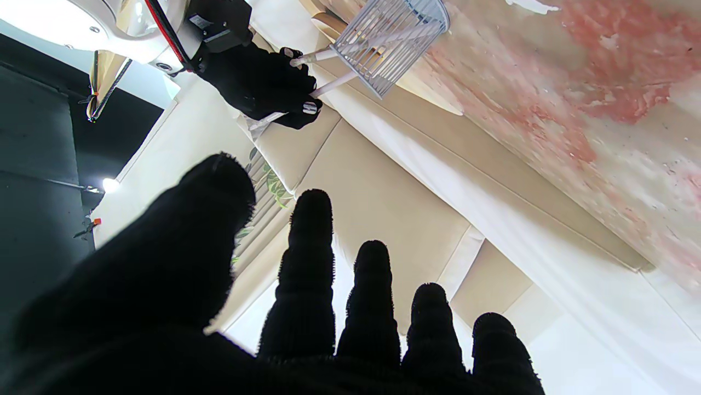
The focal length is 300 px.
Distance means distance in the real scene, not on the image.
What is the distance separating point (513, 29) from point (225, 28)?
242 mm

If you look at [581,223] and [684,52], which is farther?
[581,223]

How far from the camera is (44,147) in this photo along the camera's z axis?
10.928 feet

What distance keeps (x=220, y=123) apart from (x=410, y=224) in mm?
728

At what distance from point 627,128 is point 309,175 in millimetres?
594

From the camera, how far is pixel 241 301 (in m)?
0.742

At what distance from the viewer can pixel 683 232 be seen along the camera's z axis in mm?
266

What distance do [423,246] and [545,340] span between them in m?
0.225

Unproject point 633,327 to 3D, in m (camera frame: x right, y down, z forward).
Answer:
(0.373, 0.167, 0.393)

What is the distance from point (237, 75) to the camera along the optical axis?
320mm

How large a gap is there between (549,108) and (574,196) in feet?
0.713

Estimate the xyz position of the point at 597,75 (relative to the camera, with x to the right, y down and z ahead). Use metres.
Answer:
(0.159, -0.083, 0.194)

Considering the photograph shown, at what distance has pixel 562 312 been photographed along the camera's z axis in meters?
0.428

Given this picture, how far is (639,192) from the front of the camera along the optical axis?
0.897 feet

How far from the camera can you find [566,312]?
0.426 metres

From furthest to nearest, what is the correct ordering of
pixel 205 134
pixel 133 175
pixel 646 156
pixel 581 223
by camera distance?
pixel 133 175
pixel 205 134
pixel 581 223
pixel 646 156

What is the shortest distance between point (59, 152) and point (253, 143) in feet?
13.611

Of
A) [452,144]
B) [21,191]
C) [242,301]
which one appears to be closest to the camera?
[452,144]

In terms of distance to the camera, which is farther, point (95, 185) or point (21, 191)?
point (95, 185)

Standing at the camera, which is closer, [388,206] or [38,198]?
[388,206]

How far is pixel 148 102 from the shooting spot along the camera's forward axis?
482.9cm

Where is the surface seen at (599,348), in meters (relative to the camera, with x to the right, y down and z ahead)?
(0.333, 0.198, 0.401)

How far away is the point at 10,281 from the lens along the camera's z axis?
2.233 metres
